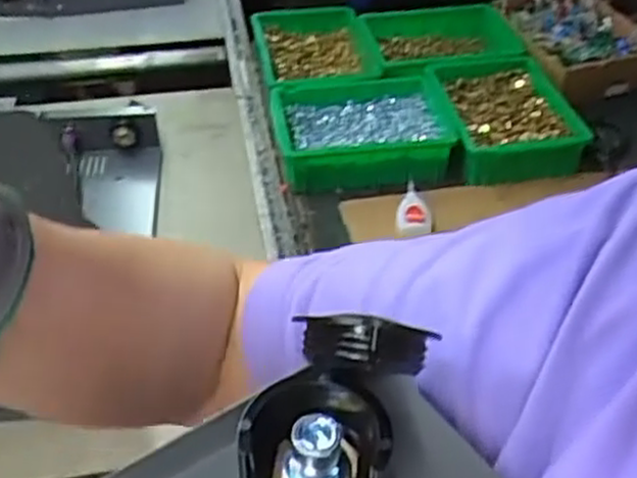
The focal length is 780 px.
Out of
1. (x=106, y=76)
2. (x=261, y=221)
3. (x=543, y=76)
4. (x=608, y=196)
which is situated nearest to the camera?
(x=608, y=196)

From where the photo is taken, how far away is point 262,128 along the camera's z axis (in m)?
1.187

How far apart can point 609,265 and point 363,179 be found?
0.817 metres

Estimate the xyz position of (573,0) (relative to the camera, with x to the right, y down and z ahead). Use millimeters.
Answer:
(429, -401, 1303)

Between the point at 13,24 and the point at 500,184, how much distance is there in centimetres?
90.2

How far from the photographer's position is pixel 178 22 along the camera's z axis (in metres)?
1.419

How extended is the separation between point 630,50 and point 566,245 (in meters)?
1.029

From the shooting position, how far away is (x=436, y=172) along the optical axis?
1075mm

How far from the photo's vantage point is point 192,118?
1182mm

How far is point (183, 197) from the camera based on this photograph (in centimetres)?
104.0

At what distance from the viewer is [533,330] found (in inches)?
10.30

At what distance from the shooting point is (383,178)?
1.063 m

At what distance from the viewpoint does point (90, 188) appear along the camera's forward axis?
110.6 centimetres

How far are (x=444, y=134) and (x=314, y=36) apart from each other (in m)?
0.344

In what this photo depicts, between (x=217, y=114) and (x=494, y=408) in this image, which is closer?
(x=494, y=408)

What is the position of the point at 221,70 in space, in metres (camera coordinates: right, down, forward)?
(-0.164, -0.283, 1.312)

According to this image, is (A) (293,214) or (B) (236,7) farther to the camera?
(B) (236,7)

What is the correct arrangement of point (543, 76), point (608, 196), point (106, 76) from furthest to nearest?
1. point (106, 76)
2. point (543, 76)
3. point (608, 196)

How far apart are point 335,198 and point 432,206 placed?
13.1 centimetres

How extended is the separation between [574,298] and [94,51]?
1.249 metres

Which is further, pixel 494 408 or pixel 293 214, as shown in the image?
pixel 293 214

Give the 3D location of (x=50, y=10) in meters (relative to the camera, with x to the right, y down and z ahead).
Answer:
(-0.476, -0.405, 1.384)

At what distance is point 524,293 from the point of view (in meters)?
0.267
